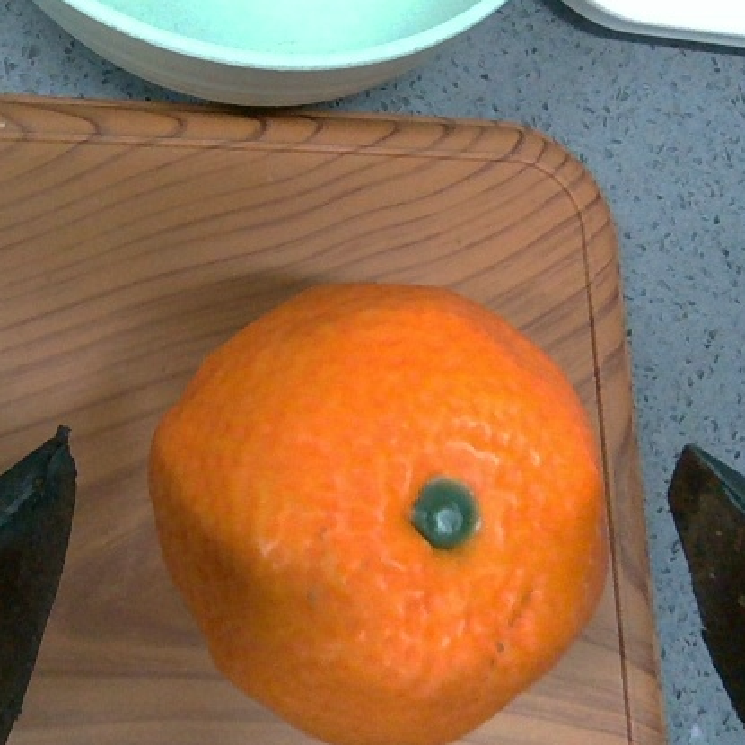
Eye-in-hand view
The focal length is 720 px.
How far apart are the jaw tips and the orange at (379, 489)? It measures 1.2 cm.
